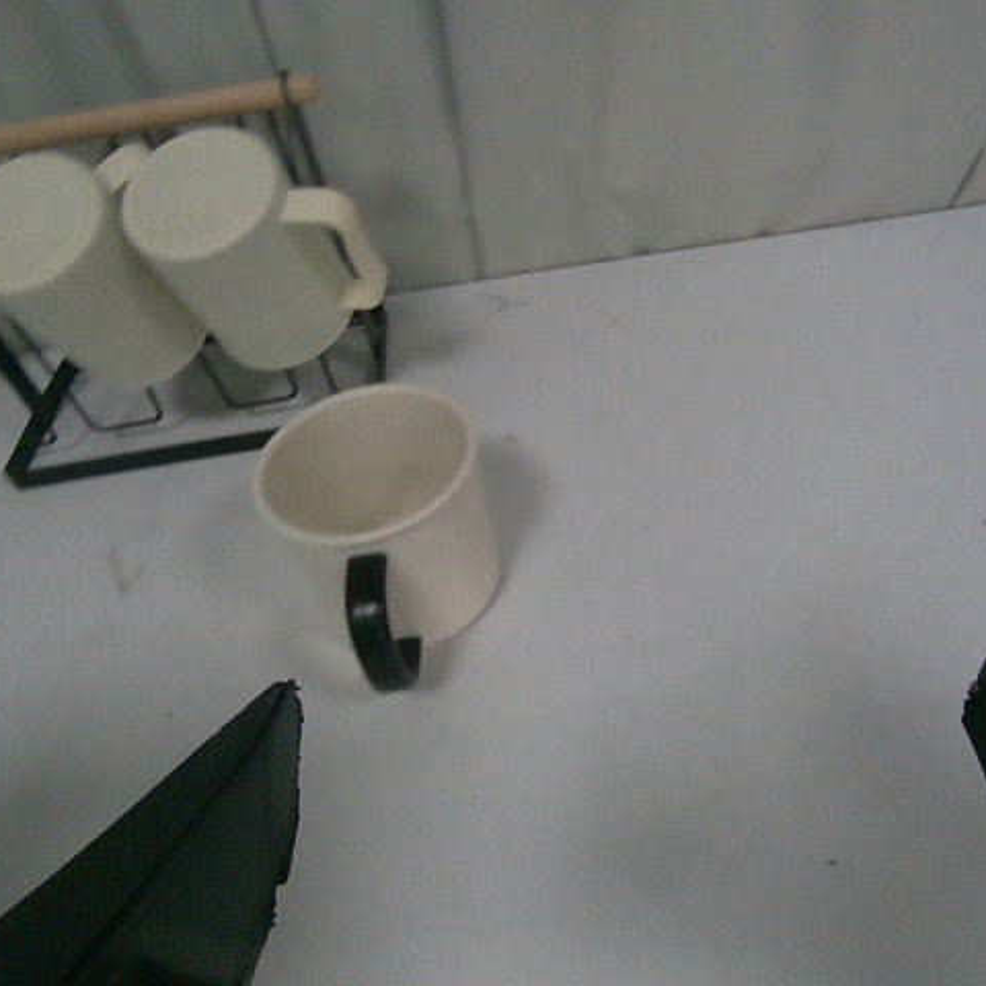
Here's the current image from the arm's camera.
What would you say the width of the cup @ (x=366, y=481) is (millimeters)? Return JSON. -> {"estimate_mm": 82}
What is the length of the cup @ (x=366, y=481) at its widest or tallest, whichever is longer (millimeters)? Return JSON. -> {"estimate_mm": 121}
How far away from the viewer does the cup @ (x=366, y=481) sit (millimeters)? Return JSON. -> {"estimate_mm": 405}
